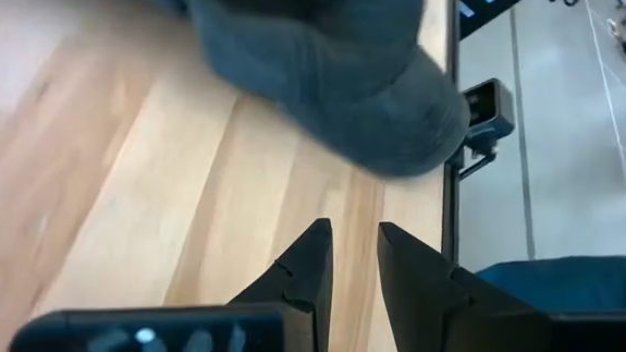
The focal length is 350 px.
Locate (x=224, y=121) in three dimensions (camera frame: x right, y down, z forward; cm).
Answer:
(-5.4, -3.3, 21.9)

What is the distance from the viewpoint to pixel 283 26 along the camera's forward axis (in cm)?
21.2

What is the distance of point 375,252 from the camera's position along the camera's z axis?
0.846 feet

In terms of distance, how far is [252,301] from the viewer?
0.061 meters

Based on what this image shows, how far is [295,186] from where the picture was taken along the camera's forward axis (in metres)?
0.235

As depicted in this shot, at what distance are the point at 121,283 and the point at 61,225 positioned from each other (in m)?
0.037

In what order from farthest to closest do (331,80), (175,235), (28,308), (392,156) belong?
(392,156) > (331,80) > (175,235) > (28,308)

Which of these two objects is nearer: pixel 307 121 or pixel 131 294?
pixel 131 294

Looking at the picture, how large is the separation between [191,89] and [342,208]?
12.6cm

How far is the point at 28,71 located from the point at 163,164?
0.072 metres

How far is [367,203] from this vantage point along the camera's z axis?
0.267 meters

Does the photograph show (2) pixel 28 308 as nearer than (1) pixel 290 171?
Yes

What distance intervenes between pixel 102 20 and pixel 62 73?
1.56 inches

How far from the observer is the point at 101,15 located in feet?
0.639

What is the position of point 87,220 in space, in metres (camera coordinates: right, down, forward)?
(-0.104, 0.021, 0.167)

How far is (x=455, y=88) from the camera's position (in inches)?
11.84

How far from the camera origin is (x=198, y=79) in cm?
21.7

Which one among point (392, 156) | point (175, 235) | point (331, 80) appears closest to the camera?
point (175, 235)

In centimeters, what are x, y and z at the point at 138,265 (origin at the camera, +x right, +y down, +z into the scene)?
(-8.4, 4.3, 17.3)

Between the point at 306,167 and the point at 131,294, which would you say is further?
the point at 306,167

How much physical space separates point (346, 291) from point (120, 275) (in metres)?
0.135

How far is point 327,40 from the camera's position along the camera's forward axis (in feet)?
0.754

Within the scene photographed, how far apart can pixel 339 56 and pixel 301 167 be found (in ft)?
0.254
